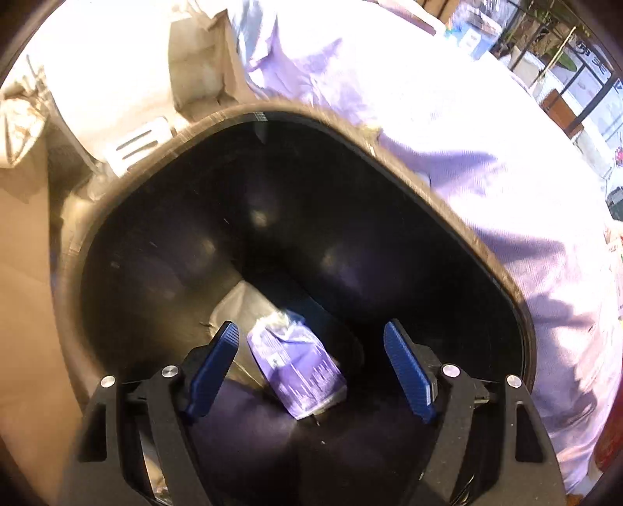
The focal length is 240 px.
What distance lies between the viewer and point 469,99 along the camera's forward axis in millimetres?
154

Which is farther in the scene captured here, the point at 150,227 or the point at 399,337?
the point at 150,227

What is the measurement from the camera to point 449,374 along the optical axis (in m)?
0.069

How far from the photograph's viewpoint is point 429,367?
7.9 centimetres

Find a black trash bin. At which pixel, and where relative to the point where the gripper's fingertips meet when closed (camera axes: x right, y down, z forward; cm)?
(389,164), offset (5.0, -9.7, 0.9)

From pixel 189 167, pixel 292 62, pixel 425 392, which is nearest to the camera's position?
pixel 425 392

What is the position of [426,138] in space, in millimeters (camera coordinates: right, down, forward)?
(105, -114, 183)

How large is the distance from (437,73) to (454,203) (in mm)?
145

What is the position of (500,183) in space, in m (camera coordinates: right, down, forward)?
(0.156, -0.066, 0.147)

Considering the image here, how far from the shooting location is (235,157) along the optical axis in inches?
6.02

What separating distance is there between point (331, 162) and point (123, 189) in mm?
141

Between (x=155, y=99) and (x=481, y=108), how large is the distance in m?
0.787

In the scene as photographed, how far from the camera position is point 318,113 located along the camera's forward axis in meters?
0.141

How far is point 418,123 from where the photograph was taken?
0.612ft

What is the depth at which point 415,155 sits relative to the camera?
19.6cm

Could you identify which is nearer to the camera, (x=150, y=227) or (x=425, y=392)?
(x=425, y=392)

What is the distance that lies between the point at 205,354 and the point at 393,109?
253 mm

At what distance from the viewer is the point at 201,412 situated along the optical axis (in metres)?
0.067
